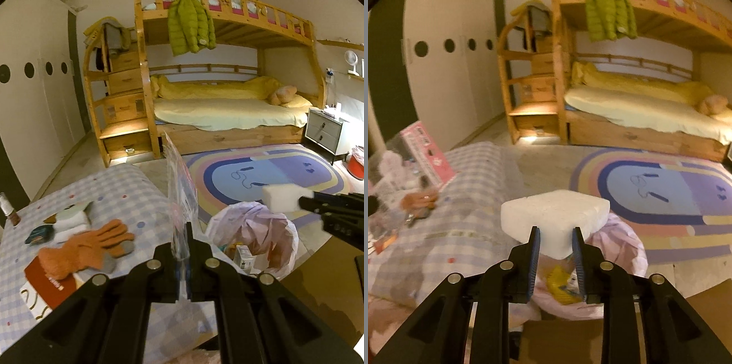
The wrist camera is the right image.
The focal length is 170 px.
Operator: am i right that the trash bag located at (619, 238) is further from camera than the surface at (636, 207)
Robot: No
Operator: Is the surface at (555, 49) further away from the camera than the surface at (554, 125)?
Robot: No
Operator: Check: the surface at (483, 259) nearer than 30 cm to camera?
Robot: Yes
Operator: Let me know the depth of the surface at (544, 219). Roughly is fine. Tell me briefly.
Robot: Around 12 cm.
